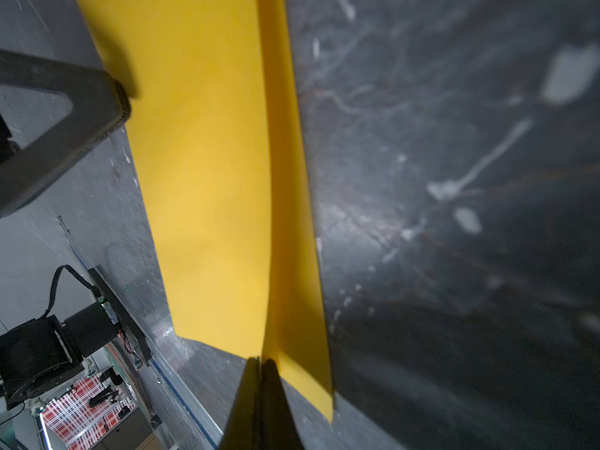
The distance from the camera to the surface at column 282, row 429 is 0.061 meters.
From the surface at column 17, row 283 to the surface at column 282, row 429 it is 0.757 meters.
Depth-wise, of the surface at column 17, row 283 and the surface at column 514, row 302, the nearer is the surface at column 514, row 302.
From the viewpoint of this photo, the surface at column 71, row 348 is 0.310 meters away.
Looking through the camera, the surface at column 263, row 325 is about 0.098 meters away.
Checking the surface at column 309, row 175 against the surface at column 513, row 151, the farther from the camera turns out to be the surface at column 309, row 175.
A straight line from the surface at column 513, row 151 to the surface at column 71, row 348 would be 0.472 meters long.
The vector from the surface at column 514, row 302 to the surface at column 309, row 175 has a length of 0.043 meters.
